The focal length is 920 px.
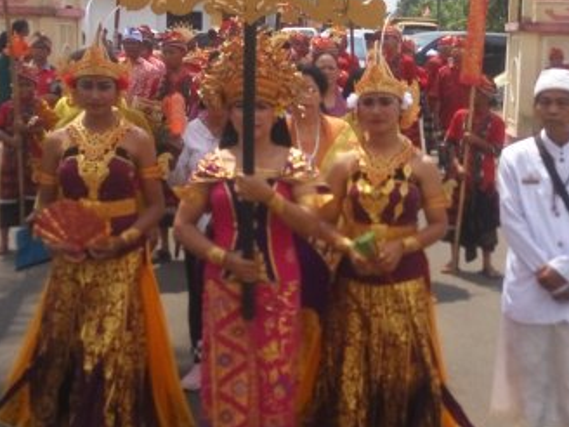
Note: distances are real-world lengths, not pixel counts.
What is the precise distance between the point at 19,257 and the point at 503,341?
291 centimetres

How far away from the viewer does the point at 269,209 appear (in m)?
3.48

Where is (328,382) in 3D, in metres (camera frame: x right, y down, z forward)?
(0.19, 0.70, 3.97)

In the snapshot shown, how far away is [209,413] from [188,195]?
2.76 feet

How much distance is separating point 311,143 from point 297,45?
2553 millimetres

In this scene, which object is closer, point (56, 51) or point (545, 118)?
point (545, 118)

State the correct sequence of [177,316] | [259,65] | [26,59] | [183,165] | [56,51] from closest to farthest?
[259,65] < [183,165] < [177,316] < [26,59] < [56,51]

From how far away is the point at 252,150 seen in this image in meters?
3.34

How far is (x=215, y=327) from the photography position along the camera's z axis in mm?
3590

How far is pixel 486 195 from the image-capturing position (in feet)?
23.5

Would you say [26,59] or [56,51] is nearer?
[26,59]

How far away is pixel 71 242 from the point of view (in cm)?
393

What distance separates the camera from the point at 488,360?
5519 millimetres

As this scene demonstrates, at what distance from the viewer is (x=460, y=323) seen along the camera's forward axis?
6142 mm

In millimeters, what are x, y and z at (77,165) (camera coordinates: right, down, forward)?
(-882, -208, 3966)

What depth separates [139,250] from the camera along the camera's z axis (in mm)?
4078

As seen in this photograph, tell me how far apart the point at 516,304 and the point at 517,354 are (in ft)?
0.80

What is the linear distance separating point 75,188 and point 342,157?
3.79 feet

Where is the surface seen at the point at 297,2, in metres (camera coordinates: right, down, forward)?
(0.05, -0.78, 3.36)

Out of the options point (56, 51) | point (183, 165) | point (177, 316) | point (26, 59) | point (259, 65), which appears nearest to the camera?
point (259, 65)

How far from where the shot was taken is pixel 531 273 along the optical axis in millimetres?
3785

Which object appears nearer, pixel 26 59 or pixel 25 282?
pixel 25 282

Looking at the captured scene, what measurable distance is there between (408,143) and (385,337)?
801 mm
